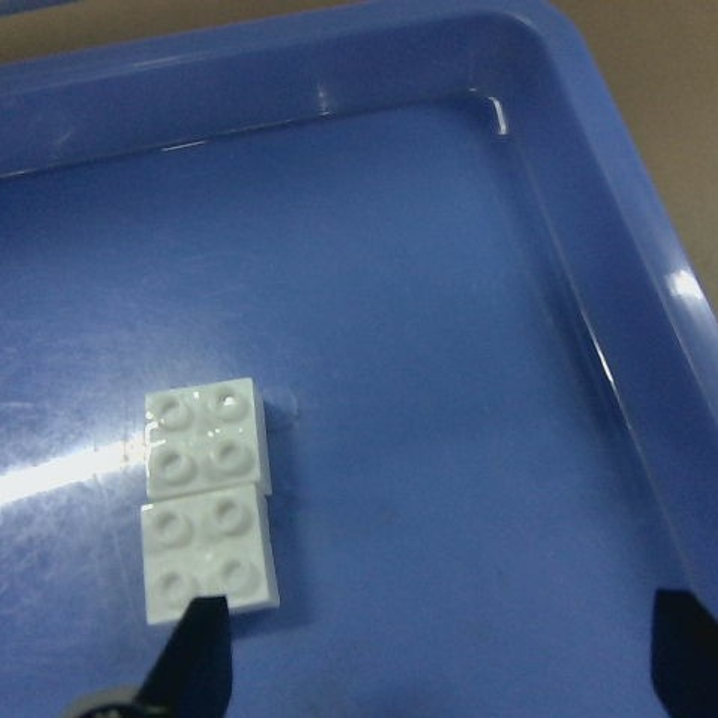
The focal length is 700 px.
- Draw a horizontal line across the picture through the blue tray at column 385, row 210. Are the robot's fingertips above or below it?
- In the picture, the robot's fingertips are below the blue tray at column 385, row 210.
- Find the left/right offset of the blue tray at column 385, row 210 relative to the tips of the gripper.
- Approximately 1.2 cm left.
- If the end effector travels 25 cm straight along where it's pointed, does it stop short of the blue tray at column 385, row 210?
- no
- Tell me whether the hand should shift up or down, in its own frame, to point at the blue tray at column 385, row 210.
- Move the gripper up.
